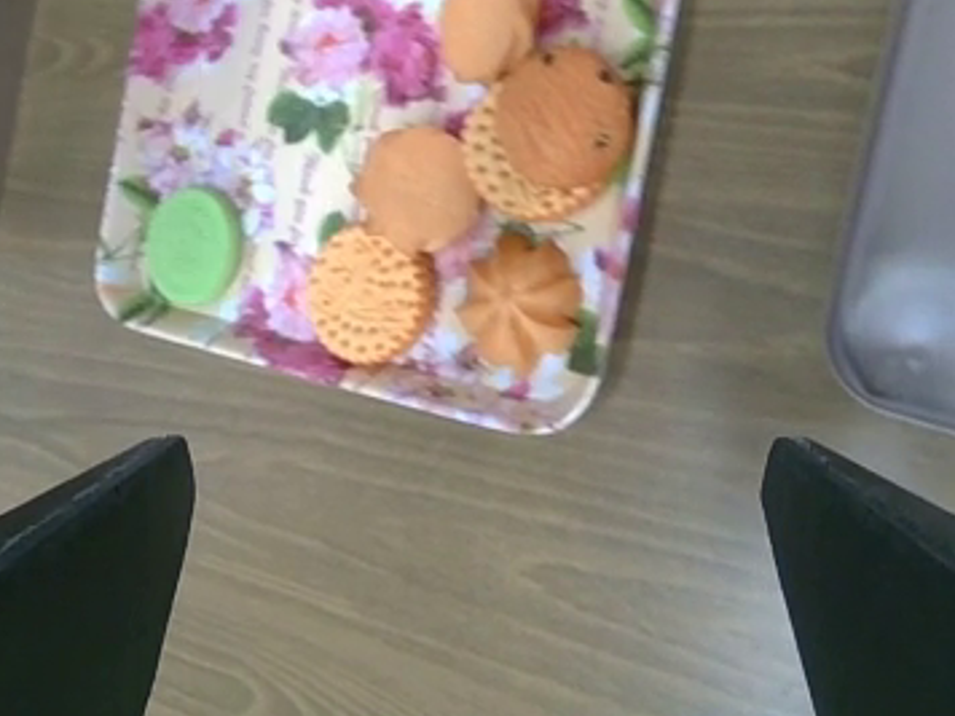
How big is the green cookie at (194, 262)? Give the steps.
True span: about 4.4 cm
Opposite edges: (194, 189), (194, 307)
Span in pixels = 307 - 189 = 118 px
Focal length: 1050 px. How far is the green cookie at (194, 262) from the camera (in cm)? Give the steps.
Depth = focal length * true span / span in pixels = 1050 * 4.4 / 118 = 39.2 cm
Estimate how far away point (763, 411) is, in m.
0.305
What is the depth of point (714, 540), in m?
0.311
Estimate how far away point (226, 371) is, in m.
0.397
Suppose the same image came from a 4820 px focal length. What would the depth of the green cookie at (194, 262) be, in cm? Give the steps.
Depth = focal length * true span / span in pixels = 4820 * 4.4 / 118 = 179.7 cm
